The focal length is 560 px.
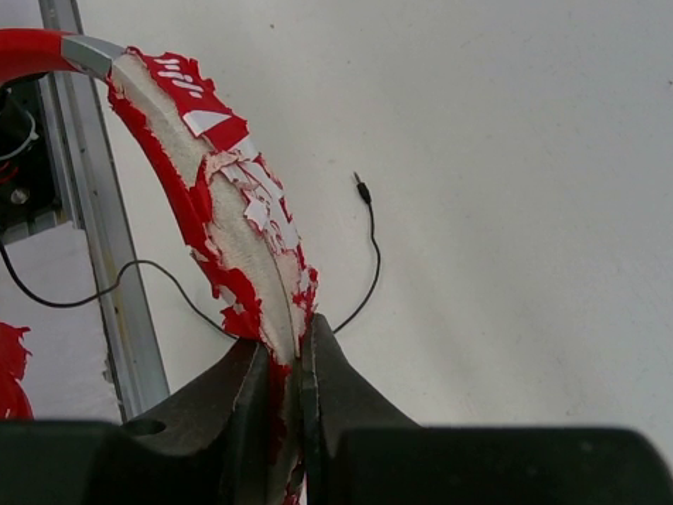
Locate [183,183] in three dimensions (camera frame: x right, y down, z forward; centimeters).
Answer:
(-3.2, -1.5, 11.6)

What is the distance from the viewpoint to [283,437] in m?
0.115

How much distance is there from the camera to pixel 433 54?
0.584m

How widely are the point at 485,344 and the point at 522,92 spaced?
0.856ft

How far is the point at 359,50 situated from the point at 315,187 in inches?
6.93

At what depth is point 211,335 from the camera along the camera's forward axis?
18.47 inches

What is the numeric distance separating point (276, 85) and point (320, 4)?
4.86 inches

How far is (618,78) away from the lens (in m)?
0.548

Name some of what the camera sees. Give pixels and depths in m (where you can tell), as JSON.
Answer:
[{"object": "small plug", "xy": [361, 186], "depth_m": 0.518}, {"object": "peeling band", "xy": [266, 265]}]

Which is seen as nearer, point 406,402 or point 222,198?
point 222,198

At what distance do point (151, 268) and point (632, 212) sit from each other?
0.428 meters

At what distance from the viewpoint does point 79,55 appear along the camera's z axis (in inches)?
4.89

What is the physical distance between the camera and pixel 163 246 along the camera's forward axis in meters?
0.512

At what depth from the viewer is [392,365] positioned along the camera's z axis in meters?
0.445

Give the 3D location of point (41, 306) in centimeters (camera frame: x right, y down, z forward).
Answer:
(-27.1, 4.9, 49.4)

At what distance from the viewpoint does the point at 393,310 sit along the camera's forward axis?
465 mm

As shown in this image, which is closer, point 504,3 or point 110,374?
point 110,374

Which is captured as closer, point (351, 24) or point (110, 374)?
point (110, 374)
